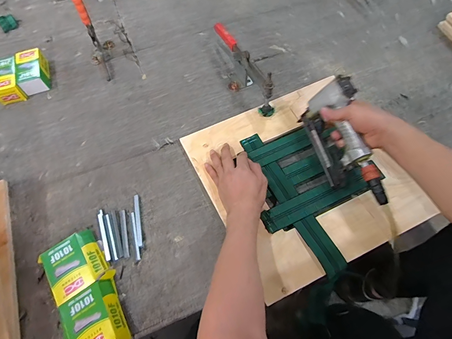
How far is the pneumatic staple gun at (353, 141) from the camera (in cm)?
57.1
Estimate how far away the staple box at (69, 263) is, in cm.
54.0
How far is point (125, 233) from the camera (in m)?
0.578
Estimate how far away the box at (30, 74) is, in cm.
77.7
